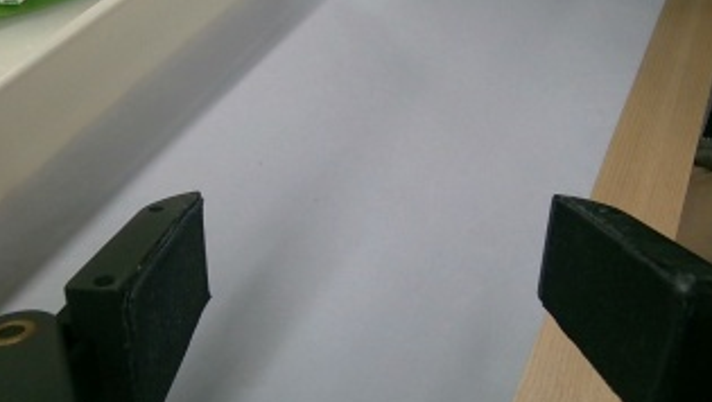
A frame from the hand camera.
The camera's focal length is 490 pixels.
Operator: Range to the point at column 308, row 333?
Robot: 15.2 centimeters.
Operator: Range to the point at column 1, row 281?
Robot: 12.8 centimeters.
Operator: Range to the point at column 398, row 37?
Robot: 21.4 centimeters.
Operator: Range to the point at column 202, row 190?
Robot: 15.9 centimeters.
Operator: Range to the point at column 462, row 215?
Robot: 18.8 centimeters.
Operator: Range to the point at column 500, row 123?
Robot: 21.3 centimeters.
